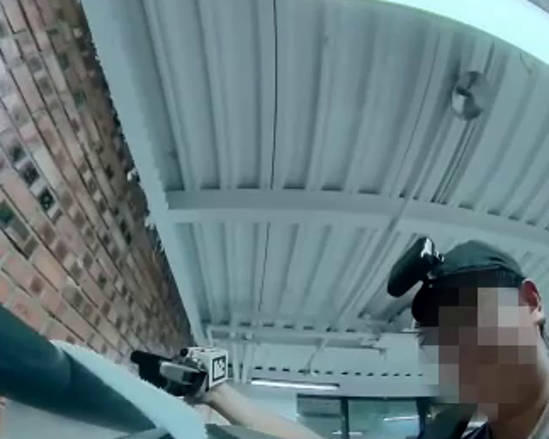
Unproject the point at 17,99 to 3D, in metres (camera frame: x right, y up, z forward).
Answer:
(-0.500, 0.309, 0.384)

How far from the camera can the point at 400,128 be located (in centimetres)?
145.0

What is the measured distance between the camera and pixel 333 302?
2.493 m

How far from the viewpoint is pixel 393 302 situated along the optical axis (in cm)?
249.5

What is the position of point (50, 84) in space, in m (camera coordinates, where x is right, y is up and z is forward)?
(-0.505, 0.386, 0.486)

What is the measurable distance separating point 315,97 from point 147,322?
4.503 ft

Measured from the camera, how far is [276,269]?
2.162 meters

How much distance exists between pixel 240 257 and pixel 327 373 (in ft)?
10.479

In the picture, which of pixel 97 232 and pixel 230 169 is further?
pixel 230 169

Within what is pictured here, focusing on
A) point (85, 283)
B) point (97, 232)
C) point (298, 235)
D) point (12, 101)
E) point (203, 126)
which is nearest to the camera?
point (12, 101)

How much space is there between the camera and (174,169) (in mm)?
1547

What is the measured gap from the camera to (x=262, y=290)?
234.9cm

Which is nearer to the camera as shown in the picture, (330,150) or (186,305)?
(330,150)

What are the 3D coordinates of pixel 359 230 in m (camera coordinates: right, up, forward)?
(0.605, -0.063, 1.923)

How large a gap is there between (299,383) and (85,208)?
3515 mm

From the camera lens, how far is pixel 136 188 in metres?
0.999

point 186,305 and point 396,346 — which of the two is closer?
point 186,305

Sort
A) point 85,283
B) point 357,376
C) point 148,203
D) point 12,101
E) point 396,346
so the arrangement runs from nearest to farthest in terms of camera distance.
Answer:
point 12,101, point 85,283, point 148,203, point 396,346, point 357,376

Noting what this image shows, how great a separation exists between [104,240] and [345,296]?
7.290 feet

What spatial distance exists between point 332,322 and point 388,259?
3.364 feet

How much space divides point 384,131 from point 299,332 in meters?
1.947

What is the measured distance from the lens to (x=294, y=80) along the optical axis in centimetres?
129.1

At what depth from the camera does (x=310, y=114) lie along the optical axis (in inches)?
55.54
